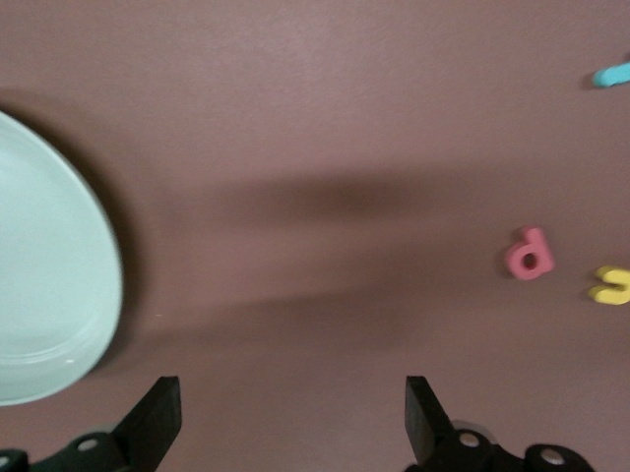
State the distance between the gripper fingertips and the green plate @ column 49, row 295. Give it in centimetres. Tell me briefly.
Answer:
approx 18.8 centimetres
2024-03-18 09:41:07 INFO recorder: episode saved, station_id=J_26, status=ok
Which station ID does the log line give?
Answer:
The station ID in the log line is J_26.
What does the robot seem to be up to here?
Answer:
Possibly picking up toy letters
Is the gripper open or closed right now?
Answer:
The gripper is open.
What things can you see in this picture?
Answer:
Pale round dish, pink letter, yellow piece, blue piece, black gripper fingers
